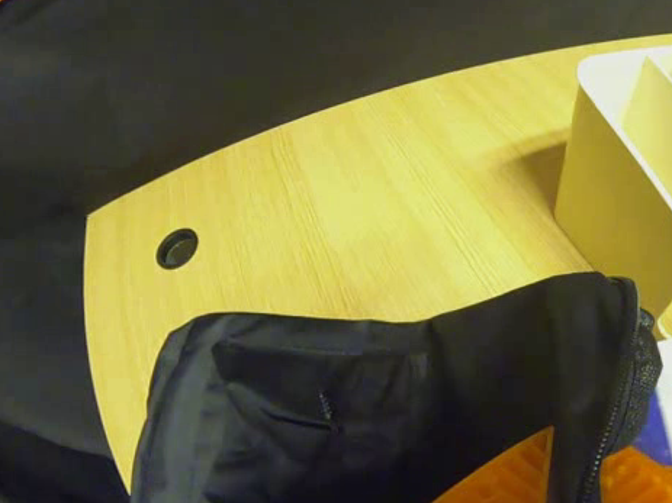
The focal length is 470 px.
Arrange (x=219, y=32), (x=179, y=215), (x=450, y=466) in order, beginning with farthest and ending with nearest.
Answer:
(x=179, y=215), (x=219, y=32), (x=450, y=466)

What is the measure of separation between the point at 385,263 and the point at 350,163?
0.169 meters

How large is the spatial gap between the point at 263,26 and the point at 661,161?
45.3cm

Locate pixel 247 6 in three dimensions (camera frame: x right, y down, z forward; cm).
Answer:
(-13.2, -28.4, 44.0)

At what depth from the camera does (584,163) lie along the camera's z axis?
1.109 ft

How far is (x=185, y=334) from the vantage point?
15.11 inches

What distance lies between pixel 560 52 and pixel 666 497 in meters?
0.716

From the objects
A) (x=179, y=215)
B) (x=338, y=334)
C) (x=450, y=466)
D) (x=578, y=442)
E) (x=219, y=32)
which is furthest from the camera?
(x=179, y=215)

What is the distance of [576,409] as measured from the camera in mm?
115

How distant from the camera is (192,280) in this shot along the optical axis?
0.528 meters

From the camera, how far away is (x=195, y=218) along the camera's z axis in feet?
1.922

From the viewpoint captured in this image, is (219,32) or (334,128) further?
(334,128)

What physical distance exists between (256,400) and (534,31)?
618 millimetres

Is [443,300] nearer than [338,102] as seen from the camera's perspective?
Yes

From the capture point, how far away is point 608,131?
0.284 m

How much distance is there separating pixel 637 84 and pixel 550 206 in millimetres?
178

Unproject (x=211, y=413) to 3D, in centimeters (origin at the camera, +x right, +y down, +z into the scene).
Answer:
(-11.4, 13.8, 35.0)

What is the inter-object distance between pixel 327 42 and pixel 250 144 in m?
0.188

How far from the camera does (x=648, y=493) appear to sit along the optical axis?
0.255 ft

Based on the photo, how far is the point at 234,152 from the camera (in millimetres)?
635

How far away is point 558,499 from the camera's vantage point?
86 millimetres

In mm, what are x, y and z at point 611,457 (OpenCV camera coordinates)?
(68, 66, 98)

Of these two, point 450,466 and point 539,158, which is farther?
point 539,158
